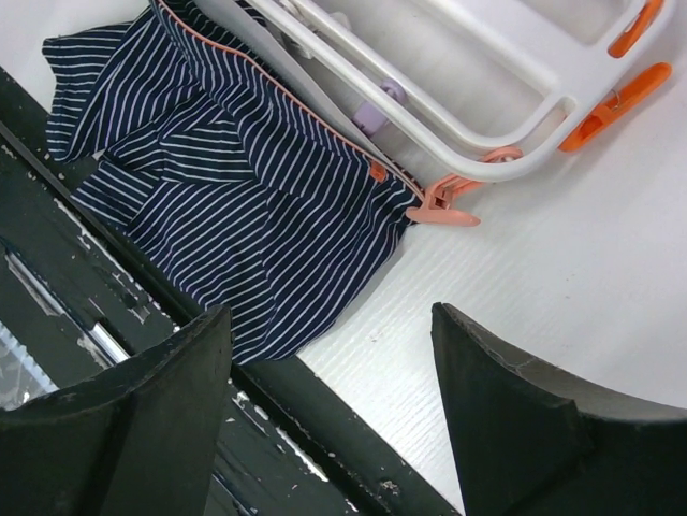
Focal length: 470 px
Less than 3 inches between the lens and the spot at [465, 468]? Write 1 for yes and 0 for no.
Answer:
0
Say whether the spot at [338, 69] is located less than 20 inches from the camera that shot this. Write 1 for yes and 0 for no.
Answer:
1
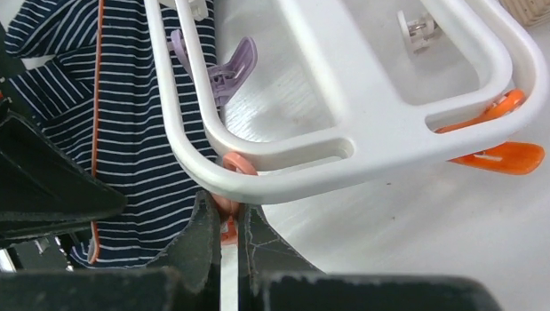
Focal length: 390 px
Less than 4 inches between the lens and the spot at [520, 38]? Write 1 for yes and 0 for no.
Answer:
0
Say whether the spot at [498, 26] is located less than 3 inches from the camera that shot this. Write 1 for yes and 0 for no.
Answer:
0
